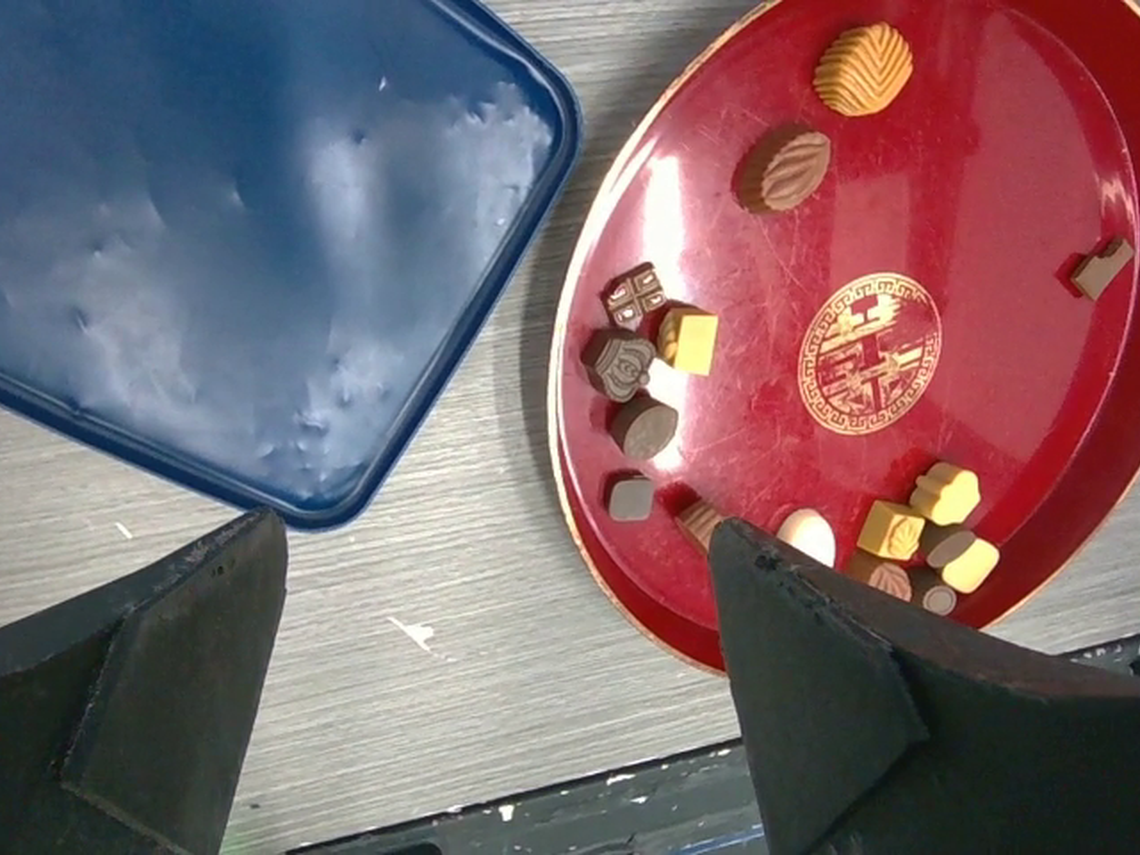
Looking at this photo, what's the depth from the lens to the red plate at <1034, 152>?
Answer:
around 0.32 m
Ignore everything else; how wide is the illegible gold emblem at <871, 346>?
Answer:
around 0.07 m
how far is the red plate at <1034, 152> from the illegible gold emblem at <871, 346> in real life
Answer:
around 0.10 m
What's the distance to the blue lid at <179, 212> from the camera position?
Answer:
around 0.25 m
